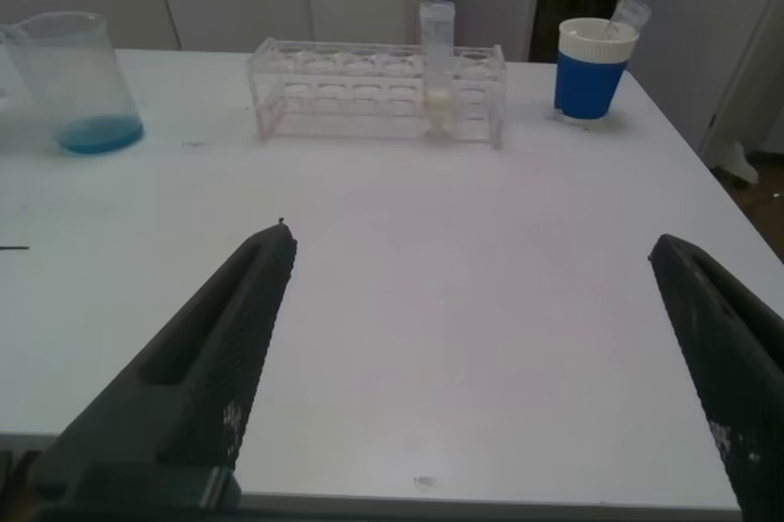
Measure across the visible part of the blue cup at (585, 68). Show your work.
Actual size ≈ 6.3 cm
Opposite edges: (558, 67), (622, 71)
Size in pixels = √((622 - 558)² + (71 - 67)²) = 64 px
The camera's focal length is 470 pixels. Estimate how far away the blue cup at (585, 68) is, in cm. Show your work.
Depth = focal length × actual size / size in pixels = 470 × 6.3 / 64 = 46.3 cm
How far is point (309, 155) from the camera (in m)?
0.443
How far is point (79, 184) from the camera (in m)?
0.399
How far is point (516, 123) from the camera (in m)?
0.504
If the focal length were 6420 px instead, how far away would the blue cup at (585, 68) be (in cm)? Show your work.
Depth = focal length × actual size / size in pixels = 6420 × 6.3 / 64 = 632.0 cm
